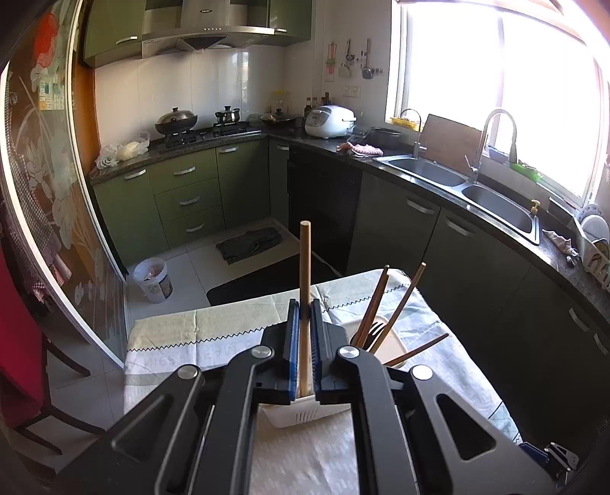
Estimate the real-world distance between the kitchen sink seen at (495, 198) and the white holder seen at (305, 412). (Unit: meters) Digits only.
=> 1.176
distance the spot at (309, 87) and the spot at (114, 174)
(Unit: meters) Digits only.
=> 1.628
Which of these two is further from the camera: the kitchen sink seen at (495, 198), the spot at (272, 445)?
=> kitchen sink seen at (495, 198)
